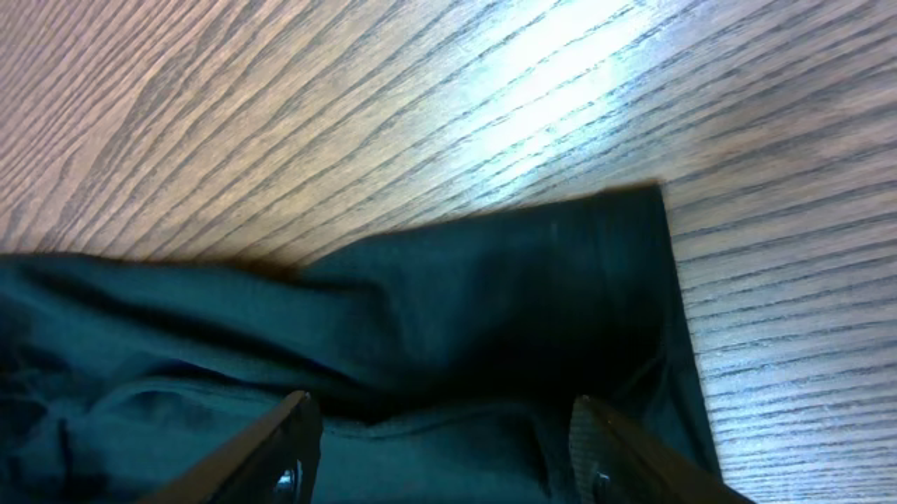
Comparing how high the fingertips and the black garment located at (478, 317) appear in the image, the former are lower.
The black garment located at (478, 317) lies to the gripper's right.
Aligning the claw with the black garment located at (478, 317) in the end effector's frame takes 1.3 centimeters right and 2.4 centimeters down.
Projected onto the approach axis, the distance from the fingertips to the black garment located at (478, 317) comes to 7.6 centimeters.
